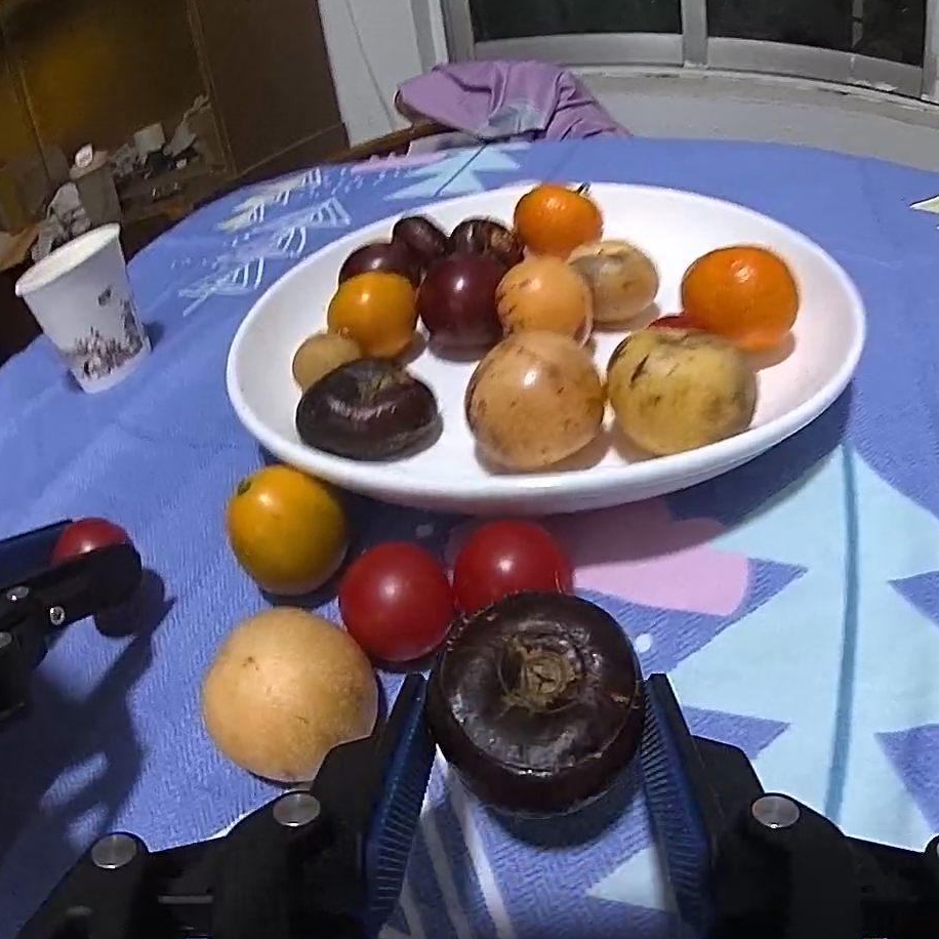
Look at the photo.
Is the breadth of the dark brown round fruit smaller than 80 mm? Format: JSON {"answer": true}
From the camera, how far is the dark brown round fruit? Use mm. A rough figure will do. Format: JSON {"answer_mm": 108}
